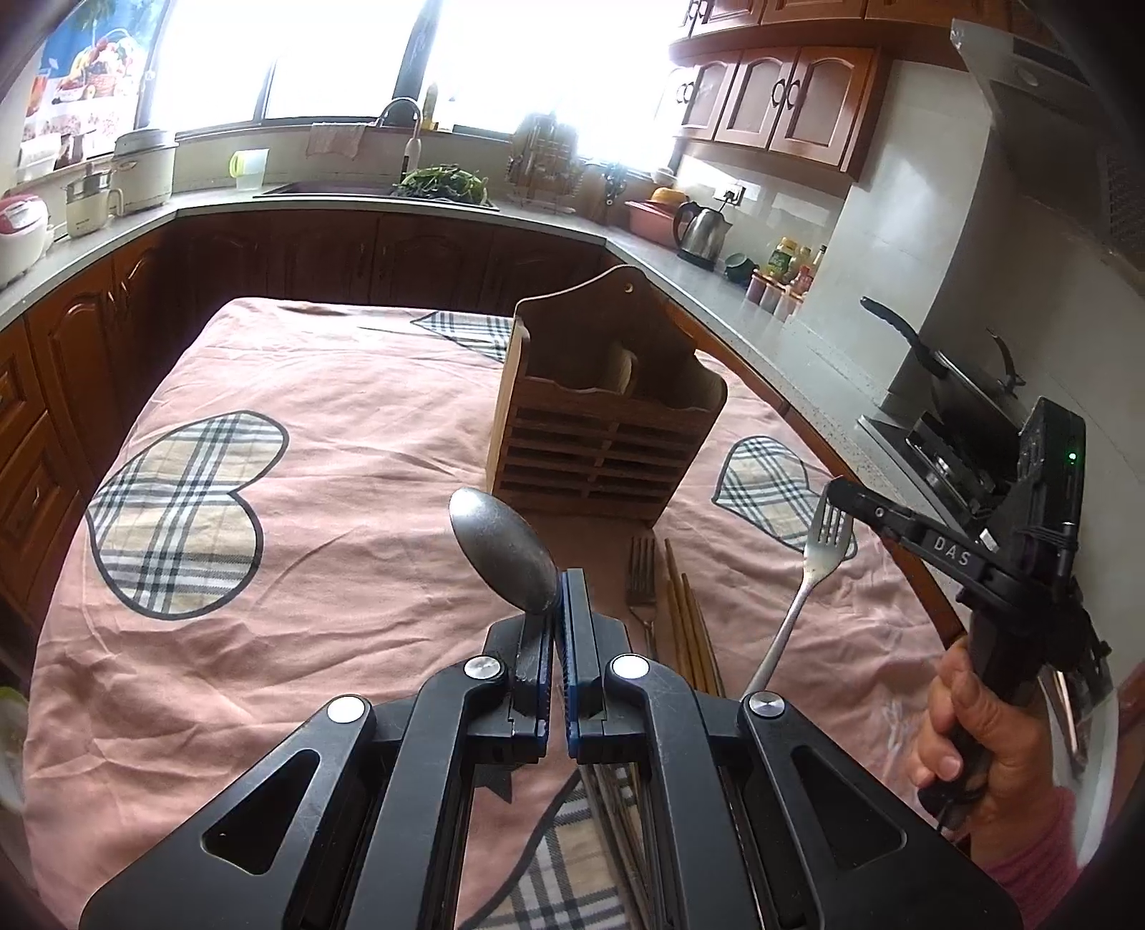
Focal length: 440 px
Prompt: For the log: distance between the silver fork located at column 829, row 537 and the spoon located at column 499, row 544 in inches? No need to be exact. Tell me briefly.
Response: They're about 8 in apart.

Prompt: quick check: the slatted wooden utensil caddy or the silver fork located at column 829, row 537 closer to cam? Tell me briefly.
Response: The silver fork sits closer.

Prompt: Would you say the spoon or the pink cloth located at column 363, row 595 is farther from the camera? Tell me briefly.
Response: The pink cloth is the farther one.

